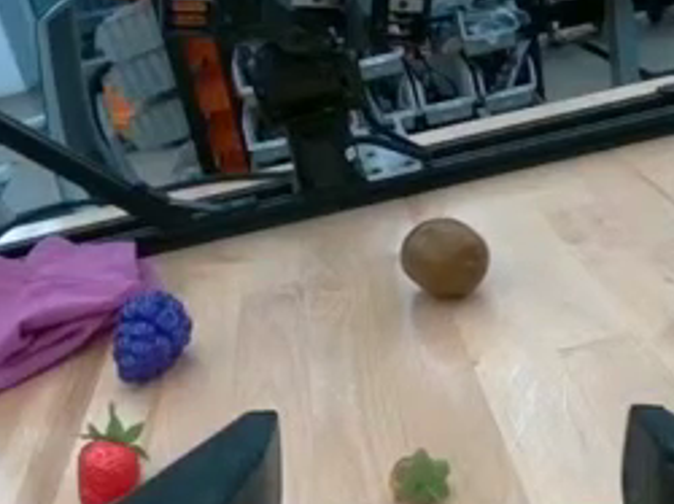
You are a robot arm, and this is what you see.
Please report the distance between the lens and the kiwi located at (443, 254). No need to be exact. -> Around 55 cm
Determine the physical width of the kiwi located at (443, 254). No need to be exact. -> Around 5 cm
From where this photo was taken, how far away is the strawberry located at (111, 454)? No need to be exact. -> Around 44 cm
